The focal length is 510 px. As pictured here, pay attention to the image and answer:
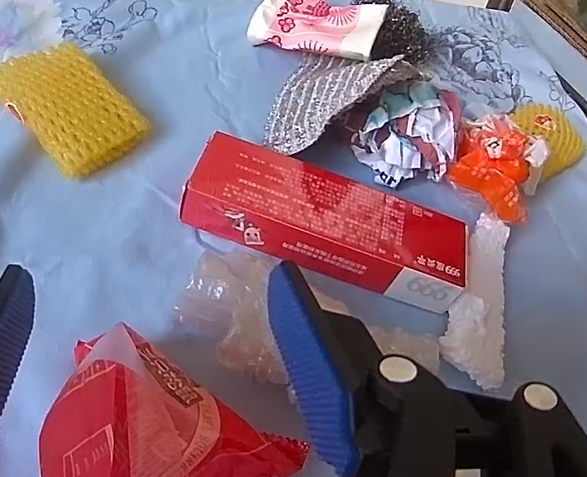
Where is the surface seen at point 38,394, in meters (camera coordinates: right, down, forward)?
(-0.091, 0.063, 0.169)

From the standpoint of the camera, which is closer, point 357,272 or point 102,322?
point 102,322

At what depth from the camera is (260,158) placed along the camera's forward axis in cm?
23.7

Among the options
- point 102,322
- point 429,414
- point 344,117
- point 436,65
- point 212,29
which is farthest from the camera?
point 436,65

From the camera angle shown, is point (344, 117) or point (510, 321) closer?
point (510, 321)

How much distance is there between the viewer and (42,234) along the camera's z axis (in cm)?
20.8

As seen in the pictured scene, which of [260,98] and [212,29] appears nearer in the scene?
[260,98]

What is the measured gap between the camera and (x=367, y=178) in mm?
286

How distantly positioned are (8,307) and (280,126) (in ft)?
0.639

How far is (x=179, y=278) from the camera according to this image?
21.7 cm

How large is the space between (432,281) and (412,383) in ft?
0.491

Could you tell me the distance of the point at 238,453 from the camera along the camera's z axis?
148 millimetres

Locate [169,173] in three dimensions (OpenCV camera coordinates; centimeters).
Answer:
(-6.2, -3.2, 24.8)

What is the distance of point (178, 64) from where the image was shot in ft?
0.978

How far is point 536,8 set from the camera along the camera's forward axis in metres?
0.439

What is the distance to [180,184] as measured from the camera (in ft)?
0.808

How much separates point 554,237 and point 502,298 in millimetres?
88

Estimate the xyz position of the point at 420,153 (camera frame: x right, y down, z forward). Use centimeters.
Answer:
(6.8, -4.2, 26.2)

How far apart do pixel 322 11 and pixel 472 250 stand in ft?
0.595

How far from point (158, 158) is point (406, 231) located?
0.424 ft

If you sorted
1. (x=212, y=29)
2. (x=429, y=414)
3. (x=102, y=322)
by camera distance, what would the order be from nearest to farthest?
(x=429, y=414) → (x=102, y=322) → (x=212, y=29)

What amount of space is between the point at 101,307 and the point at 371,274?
11.9 centimetres

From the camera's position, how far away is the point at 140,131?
0.810 ft
